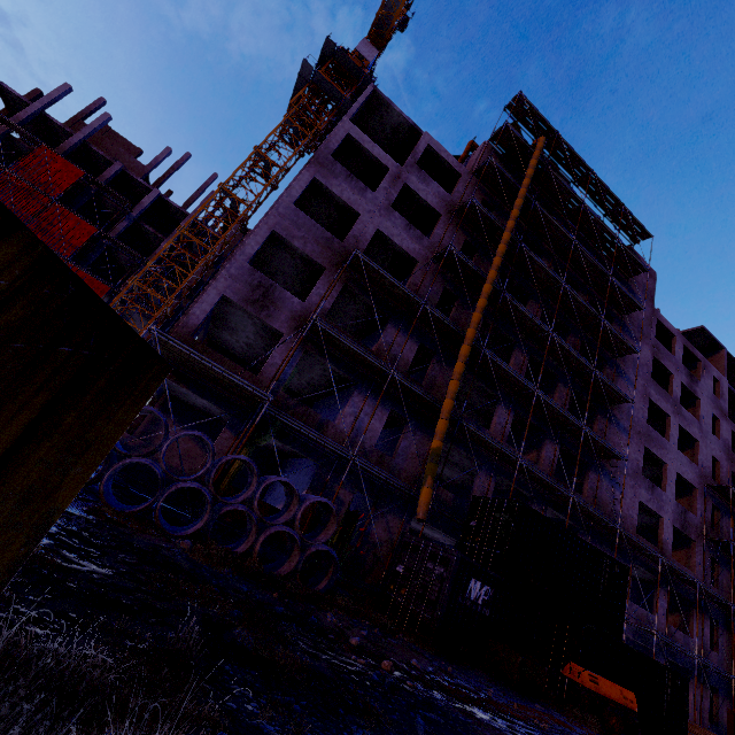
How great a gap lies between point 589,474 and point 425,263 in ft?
53.9

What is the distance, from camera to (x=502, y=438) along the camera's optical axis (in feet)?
64.8

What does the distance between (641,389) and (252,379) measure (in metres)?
28.2

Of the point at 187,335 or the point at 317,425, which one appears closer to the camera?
the point at 187,335

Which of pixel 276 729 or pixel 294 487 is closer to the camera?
pixel 276 729

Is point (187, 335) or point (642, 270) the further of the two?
point (642, 270)

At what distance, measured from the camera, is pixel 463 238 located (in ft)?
73.0

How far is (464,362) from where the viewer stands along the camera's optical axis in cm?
1673

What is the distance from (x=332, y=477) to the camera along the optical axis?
50.3 feet

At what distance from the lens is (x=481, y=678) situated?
31.6 feet

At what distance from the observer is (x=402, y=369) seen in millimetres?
18125

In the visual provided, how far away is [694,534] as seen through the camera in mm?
26438

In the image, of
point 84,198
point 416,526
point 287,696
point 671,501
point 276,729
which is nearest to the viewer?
point 276,729

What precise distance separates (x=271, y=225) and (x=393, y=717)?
16.8 m

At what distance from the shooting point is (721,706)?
23531 millimetres

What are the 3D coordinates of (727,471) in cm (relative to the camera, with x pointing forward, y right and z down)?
(3072, 3009, 869)

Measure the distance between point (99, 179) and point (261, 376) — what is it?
35756 millimetres

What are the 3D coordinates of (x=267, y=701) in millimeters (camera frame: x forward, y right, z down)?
(3377, -923, 3066)

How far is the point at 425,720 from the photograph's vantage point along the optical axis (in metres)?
4.77

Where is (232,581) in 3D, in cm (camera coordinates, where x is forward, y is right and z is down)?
(706, -259, 412)

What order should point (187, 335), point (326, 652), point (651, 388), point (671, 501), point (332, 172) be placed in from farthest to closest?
1. point (651, 388)
2. point (671, 501)
3. point (332, 172)
4. point (187, 335)
5. point (326, 652)

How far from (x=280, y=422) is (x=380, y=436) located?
940cm

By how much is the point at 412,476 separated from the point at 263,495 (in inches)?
373
